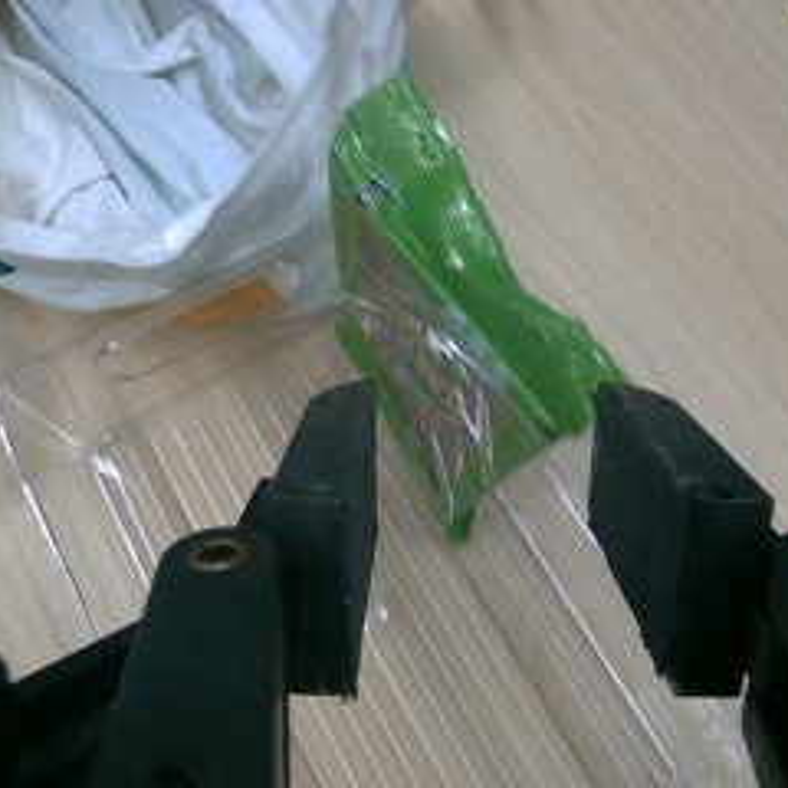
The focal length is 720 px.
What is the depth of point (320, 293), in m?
0.330
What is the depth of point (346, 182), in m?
0.207
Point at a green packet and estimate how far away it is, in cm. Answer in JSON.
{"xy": [487, 369], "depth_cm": 18.8}
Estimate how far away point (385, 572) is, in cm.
30.3
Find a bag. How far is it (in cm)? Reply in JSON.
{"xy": [80, 139], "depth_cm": 35.0}
